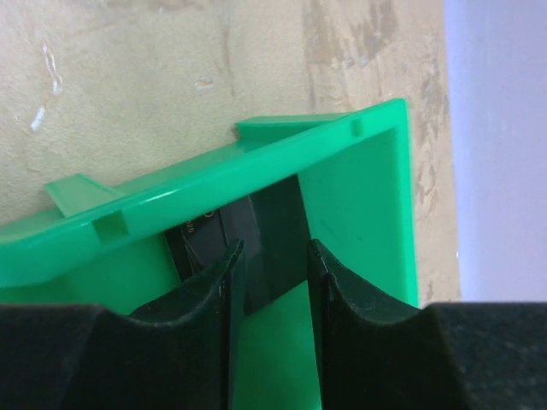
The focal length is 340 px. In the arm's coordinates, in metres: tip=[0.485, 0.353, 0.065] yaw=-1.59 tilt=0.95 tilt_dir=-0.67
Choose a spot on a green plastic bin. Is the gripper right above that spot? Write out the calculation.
Green plastic bin: pixel (96, 248)
Spot straight below the gripper: (231, 229)
Offset right in the picture ≈ -0.077 m
Offset up in the picture ≈ 0.021 m, after correcting for the viewing angle (in raw pixels, the point is below the landing spot)
Picture right, in the arm's axes = (cos(yaw), sin(yaw)) = (cos(-1.59), sin(-1.59)) = (-0.019, -1.000)
Picture up, in the arm's axes = (-sin(yaw), cos(yaw)) = (1.000, -0.019)
Move = offset right × picture right + offset up × picture up = -0.077 × (-0.019, -1.000) + 0.021 × (1.000, -0.019) = (0.022, 0.077) m
New position = tip + move = (0.485, 0.353) + (0.022, 0.077) = (0.507, 0.430) m
Length of the move = √(0.022² + 0.077²) = 0.080 m
Lined up (within 0.02 m)? 0.080 ≥ 0.02, so no
